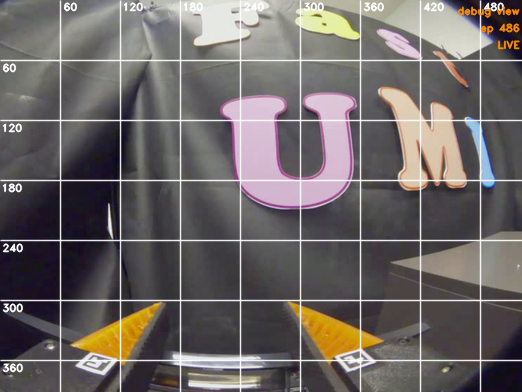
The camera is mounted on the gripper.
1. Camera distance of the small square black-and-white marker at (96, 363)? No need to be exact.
47 mm
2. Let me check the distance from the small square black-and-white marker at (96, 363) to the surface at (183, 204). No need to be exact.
378 mm
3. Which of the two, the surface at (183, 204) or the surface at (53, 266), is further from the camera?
The surface at (183, 204)
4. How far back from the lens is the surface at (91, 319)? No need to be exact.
282 mm
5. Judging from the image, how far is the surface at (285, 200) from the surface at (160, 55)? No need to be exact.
502 mm
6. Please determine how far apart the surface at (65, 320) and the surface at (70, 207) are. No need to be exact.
237 mm
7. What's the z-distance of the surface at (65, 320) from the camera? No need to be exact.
231 mm
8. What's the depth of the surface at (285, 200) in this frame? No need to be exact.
411 mm
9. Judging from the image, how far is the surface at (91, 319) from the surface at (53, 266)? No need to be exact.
144 mm
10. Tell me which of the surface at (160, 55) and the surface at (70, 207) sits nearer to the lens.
The surface at (70, 207)
